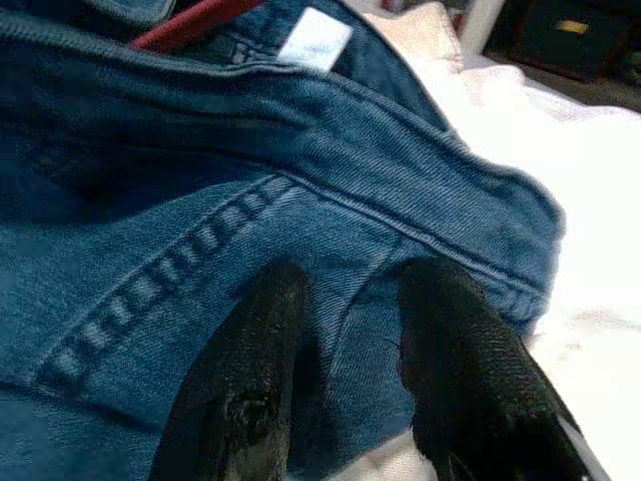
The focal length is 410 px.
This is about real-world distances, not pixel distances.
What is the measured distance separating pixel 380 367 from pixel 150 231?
0.07 metres

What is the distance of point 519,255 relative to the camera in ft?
0.39

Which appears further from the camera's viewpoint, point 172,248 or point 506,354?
point 172,248

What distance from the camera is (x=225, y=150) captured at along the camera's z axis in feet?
0.36

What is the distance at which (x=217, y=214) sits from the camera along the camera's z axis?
10.7 centimetres

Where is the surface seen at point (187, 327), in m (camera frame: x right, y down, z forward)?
(-0.033, 0.023, 0.100)

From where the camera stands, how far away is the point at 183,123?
0.10m

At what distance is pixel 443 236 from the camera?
0.11m

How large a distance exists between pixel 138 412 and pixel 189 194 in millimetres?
56

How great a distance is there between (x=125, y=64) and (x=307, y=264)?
65 millimetres

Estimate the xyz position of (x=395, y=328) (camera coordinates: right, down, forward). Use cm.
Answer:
(2.0, 2.4, 10.5)

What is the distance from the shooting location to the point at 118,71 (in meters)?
0.09

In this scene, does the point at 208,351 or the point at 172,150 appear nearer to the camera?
the point at 208,351

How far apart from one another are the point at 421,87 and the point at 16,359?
12.6 centimetres

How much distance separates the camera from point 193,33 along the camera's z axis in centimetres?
9.9

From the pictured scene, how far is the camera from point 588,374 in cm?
17.5

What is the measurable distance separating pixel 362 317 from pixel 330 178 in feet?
0.13

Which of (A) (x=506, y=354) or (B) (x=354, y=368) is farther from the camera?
(B) (x=354, y=368)

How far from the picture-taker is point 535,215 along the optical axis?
4.65 inches

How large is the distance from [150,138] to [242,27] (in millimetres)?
38

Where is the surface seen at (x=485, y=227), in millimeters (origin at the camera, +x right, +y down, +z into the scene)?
(47, -2, 114)
